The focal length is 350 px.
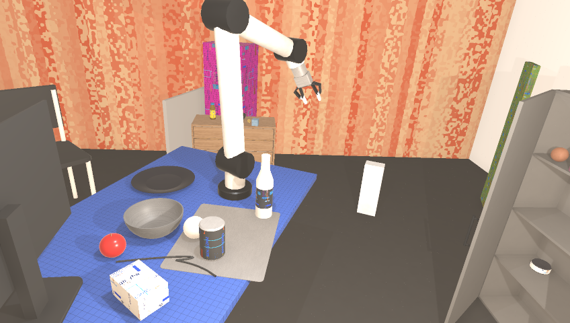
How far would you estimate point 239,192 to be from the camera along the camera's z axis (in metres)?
1.334

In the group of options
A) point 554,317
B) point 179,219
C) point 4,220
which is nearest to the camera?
point 4,220

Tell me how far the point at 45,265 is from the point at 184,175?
615 millimetres

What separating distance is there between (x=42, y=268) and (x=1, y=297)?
25.5cm

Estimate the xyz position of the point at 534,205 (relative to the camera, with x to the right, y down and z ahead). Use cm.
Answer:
(122.9, 21.7, 172.7)

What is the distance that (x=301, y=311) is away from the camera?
1.798m

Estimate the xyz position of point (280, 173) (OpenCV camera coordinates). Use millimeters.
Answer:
(-20, 53, 1585)

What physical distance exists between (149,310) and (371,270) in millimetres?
1560

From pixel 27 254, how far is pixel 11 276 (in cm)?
5.1

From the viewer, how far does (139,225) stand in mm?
1141

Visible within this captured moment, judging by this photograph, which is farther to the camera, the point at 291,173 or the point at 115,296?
the point at 291,173

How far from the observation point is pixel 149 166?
5.142ft

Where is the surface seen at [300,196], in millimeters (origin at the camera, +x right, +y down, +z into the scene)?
(60, 141, 1401)

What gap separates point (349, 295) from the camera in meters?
1.915

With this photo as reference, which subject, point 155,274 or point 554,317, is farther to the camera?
point 554,317

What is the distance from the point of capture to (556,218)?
1.648 metres

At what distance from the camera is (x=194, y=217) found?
1102mm

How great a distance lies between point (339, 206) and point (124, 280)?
2.091m

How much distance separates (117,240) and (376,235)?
1.853 m

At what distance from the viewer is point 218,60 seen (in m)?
1.138

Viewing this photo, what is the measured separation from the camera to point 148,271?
0.883m

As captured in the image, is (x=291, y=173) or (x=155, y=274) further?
(x=291, y=173)

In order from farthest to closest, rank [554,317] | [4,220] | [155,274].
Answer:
[554,317] → [155,274] → [4,220]
